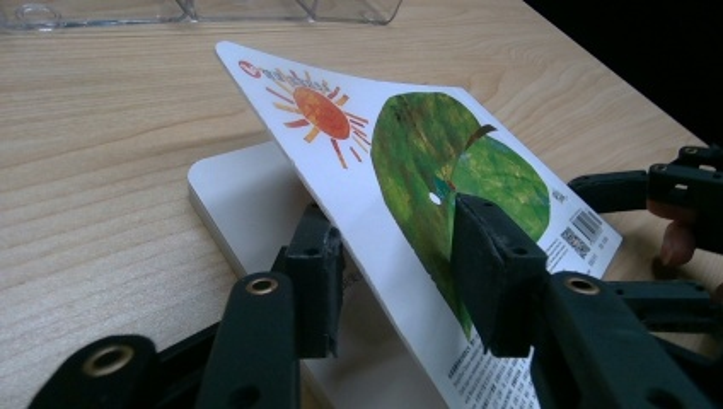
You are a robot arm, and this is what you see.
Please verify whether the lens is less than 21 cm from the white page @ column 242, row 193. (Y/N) Y.
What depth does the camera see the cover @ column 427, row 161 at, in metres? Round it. Roughly 0.15 m.
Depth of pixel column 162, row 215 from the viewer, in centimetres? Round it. Roughly 13 cm.
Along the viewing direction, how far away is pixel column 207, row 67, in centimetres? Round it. Roughly 19 cm.
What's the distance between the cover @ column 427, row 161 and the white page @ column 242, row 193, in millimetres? Roughly 73 mm.
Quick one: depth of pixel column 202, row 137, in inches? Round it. Roughly 6 in.
